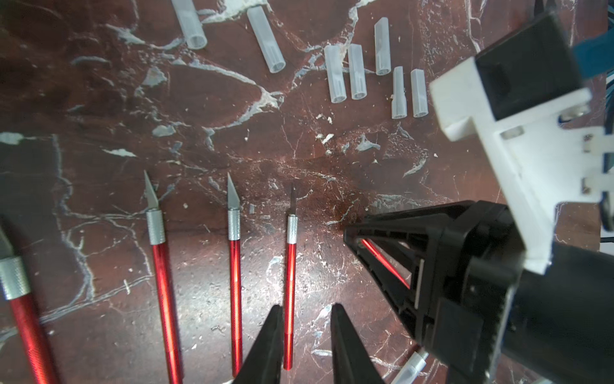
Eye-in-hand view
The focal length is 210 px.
(1) Can you tell how far point 375,30 is from the camera? Measure in centimeters. A rough figure will do.
Solution: 19cm.
(2) From this vantage point, how far off is point 371,303? Measure in centimeters. A rough figure will do.
Solution: 20cm.
(3) Next: point 354,70 or point 147,295, which is closer to the camera?
Solution: Point 147,295.
(4) How much is the distance from point 375,30 to point 340,280? Measure in centimeters. A rough figure will do.
Solution: 21cm.
(5) How far does the camera sit from point 340,280? Measure in centimeters. A rough figure will do.
Solution: 19cm.
(6) Need the farther of point 369,213 and point 503,28 from the camera.
Solution: Point 503,28.
(7) How far are point 147,295 and point 503,28 from each other? Measure in centimeters. A rough figure will do.
Solution: 43cm.
(8) Could you work out the distance between point 371,303 and point 354,70? Measure in centimeters. A rough figure will do.
Solution: 20cm.
